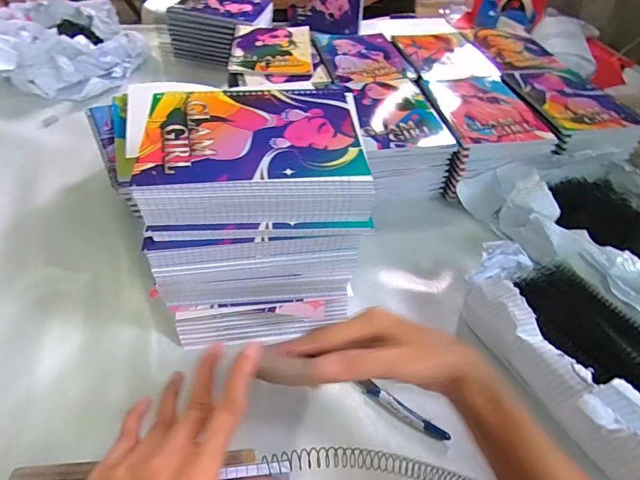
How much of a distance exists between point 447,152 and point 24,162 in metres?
0.698

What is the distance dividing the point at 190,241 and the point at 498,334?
33.3 centimetres

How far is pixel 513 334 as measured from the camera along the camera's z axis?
419 millimetres

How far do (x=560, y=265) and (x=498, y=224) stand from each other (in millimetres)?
112

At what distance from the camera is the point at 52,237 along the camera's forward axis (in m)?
0.604

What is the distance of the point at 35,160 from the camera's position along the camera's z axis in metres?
0.707

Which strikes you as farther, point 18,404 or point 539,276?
point 539,276

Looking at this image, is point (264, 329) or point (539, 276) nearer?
point (264, 329)

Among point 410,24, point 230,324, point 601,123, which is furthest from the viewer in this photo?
point 410,24

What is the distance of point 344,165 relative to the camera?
0.354m

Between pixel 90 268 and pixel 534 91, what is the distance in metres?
0.777

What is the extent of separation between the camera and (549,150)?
645mm

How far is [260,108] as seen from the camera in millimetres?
412

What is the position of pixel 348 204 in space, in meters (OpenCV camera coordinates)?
(0.025, -0.031, 0.358)

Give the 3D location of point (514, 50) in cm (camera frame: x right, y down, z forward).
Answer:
(39.9, -39.0, 84.5)

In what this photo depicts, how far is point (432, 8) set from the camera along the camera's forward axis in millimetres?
1368

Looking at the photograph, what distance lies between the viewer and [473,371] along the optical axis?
0.998 ft

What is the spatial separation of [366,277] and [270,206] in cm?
24.9

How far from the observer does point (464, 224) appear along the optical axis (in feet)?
2.122

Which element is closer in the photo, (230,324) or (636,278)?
(230,324)

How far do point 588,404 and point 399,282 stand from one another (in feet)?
0.839

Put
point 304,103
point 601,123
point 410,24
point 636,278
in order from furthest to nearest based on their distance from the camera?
point 410,24 > point 601,123 > point 636,278 > point 304,103

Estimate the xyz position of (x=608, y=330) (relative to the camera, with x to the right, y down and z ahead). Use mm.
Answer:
(350, 110, 500)
